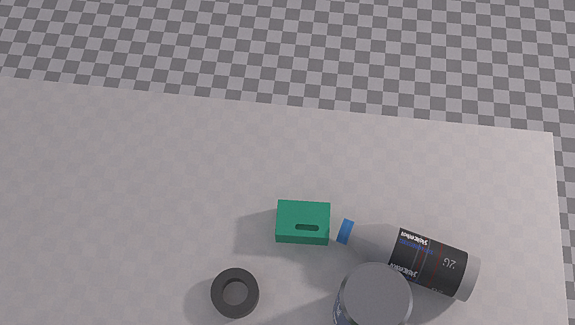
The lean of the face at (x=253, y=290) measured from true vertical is 90 degrees.
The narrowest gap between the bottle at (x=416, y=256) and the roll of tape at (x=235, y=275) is 10.6cm.
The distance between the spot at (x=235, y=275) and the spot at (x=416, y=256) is 21.1cm.
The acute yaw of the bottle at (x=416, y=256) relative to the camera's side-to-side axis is 22 degrees.
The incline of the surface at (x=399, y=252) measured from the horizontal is 18 degrees.
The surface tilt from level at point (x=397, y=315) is 0 degrees.
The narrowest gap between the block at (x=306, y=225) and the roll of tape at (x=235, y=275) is 5.2cm.
